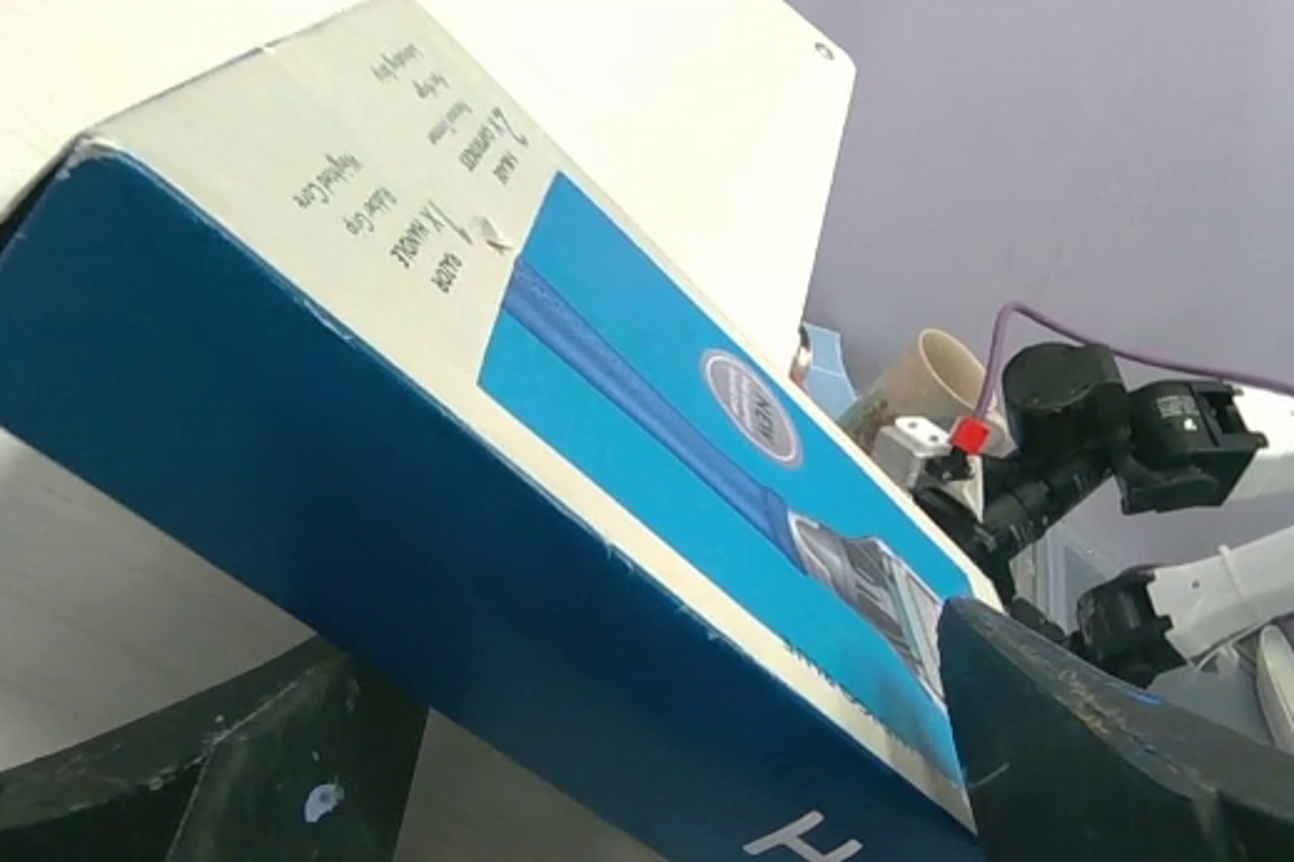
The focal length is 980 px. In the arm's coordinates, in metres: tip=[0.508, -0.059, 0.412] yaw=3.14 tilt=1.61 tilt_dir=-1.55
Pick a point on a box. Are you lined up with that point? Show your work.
Box: at (317, 310)
Going straight down, the gripper lands at: (684, 613)
Offset right in the picture ≈ -0.064 m
Offset up in the picture ≈ -0.014 m (measured parallel to the ground, though from here the point appears above the landing spot)
Picture right, in the arm's axes = (cos(yaw), sin(yaw)) = (cos(3.14), sin(3.14)) = (-1.000, 0.002)
Picture up, in the arm's axes = (-sin(yaw), cos(yaw)) = (-0.002, -1.000)
Move = offset right × picture right + offset up × picture up = -0.064 × (-1.000, 0.002) + (-0.014) × (-0.002, -1.000) = (0.064, 0.014) m
Target = tip + move = (0.508, -0.059) + (0.064, 0.014) = (0.572, -0.045) m
Distance to move = √(0.064² + 0.014²) = 0.066 m
Lined up (within 0.02 m)? 0.066 ≥ 0.02, so no
